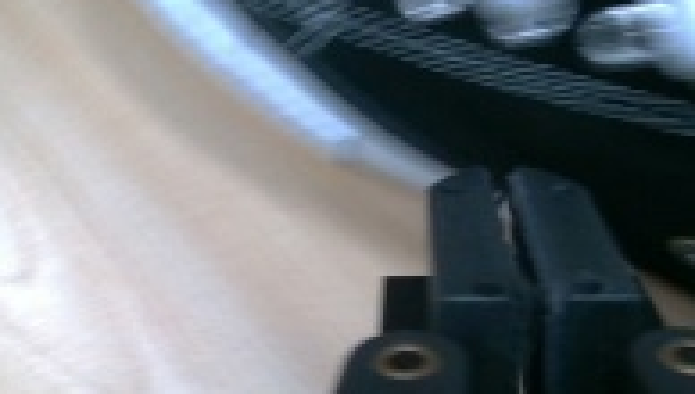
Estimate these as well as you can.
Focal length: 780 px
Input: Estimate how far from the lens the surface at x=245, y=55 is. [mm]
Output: 157 mm.
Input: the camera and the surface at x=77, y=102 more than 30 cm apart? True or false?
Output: False.
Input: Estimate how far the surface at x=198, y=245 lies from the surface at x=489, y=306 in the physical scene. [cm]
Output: 10.7 cm.
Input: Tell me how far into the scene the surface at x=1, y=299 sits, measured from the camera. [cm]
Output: 17.4 cm.
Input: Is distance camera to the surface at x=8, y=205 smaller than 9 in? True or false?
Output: True.
